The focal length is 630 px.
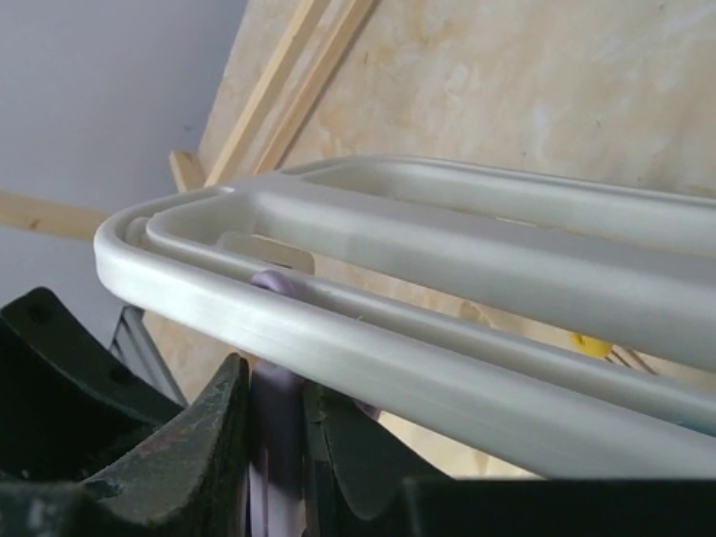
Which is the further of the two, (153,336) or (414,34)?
(153,336)

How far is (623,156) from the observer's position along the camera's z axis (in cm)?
27.4

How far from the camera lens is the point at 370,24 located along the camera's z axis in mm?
422

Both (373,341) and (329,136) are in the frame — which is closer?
(373,341)

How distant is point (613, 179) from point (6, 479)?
0.249 m

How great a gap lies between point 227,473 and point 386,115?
341mm

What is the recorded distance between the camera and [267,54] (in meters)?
0.526

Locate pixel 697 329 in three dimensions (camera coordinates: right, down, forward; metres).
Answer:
(0.067, 0.012, 0.132)

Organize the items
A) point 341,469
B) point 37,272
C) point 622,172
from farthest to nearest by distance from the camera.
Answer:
point 37,272 > point 622,172 > point 341,469

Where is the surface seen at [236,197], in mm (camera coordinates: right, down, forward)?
(-35, -20, 176)

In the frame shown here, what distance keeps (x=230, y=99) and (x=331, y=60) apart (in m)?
0.162

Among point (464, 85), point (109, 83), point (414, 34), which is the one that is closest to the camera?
point (464, 85)

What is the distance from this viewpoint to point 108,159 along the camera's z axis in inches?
23.84

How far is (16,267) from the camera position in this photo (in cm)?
60.6

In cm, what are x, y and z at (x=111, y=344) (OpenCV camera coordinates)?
(-28.5, 8.7, 69.9)

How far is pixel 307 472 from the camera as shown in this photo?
111 millimetres

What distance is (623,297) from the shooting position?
5.40 inches

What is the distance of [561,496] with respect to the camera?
3.5 centimetres

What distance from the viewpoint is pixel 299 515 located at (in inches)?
5.03

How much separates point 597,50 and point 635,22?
18 mm

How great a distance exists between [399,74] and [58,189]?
0.379 meters

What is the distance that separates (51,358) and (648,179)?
232mm

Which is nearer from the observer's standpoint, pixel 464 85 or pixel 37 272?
pixel 464 85
